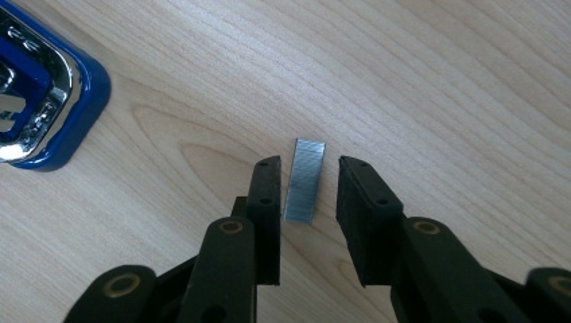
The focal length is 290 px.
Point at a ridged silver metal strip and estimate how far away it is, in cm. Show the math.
Position in the image: (310, 150)
Edges: (297, 220), (311, 140)
Apparent size = √((311 - 297)² + (220 - 140)²) = 81 px
Actual size ≈ 3.5 cm
Depth = focal length · actual size / apparent size = 290 · 3.5 / 81 = 12.5 cm
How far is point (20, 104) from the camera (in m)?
0.104
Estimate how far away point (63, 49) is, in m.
0.120
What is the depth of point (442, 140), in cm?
12.9
